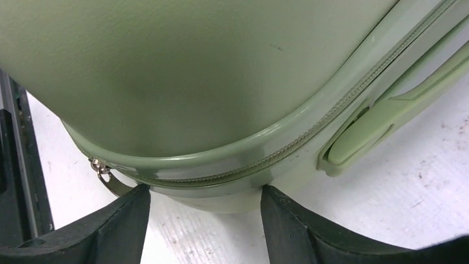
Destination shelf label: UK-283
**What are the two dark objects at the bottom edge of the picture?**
Gripper fingers

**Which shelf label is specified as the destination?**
UK-283

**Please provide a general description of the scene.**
A glossy pale green item with a zip running along its side fills much of the view, with a green strap or handle at the right. It rests on a pale, speckled surface. Two dark gripper fingers reach in from the bottom, and a dark object is visible at the left edge.

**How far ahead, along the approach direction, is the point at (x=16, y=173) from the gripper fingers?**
11.7 cm.

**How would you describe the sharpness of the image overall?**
Somewhat soft and slightly blurry

